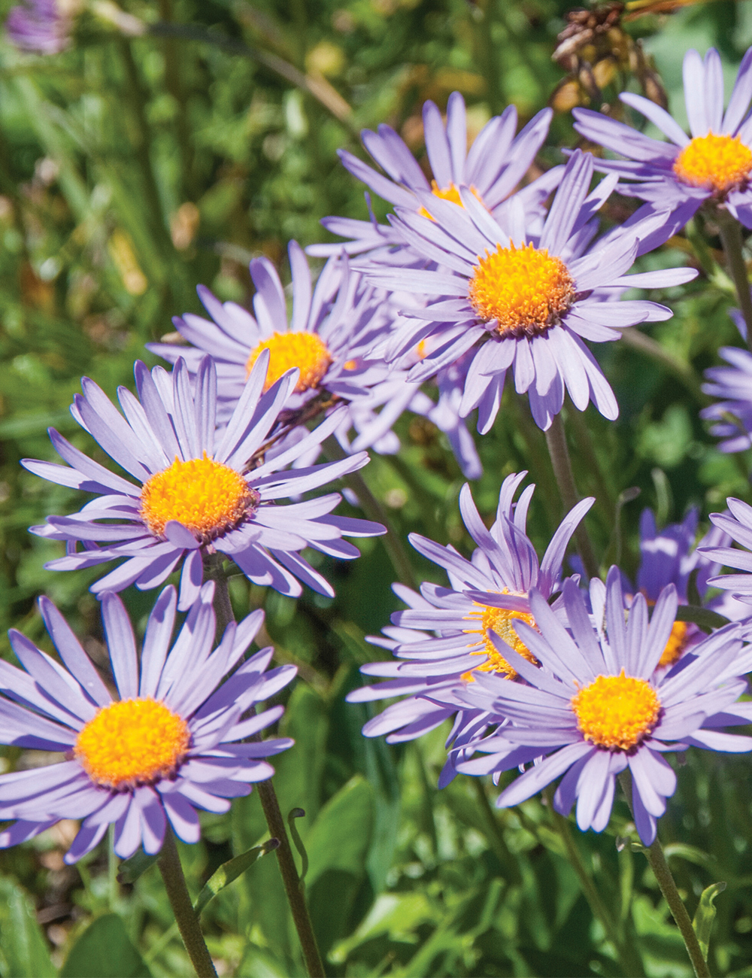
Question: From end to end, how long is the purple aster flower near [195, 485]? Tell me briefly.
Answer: Roughly 0.044 m.

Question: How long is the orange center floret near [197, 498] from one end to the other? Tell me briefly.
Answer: Approximately 0.014 m.

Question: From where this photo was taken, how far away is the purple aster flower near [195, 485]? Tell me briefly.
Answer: Roughly 0.193 m from the viewpoint.

